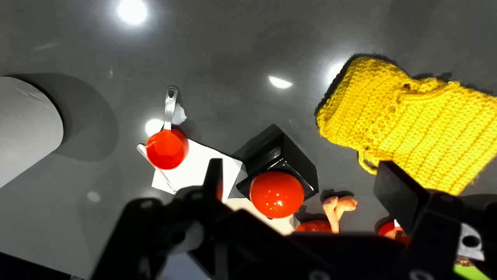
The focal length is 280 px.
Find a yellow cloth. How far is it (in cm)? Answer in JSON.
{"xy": [411, 120], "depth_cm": 42.1}
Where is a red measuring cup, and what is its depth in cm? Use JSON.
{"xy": [166, 150], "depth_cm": 52.4}
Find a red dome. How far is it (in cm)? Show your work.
Pixel: (277, 194)
Edge pixels: (249, 195), (304, 193)
Size in pixels = sqrt((304 - 249)^2 + (195 - 193)^2) = 55 px
Physical size: about 8.7 cm
Depth = focal length * physical size / size in pixels = 280 * 8.7 / 55 = 44.3 cm
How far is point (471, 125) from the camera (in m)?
0.389
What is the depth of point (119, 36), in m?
0.461
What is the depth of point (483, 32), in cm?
38.6
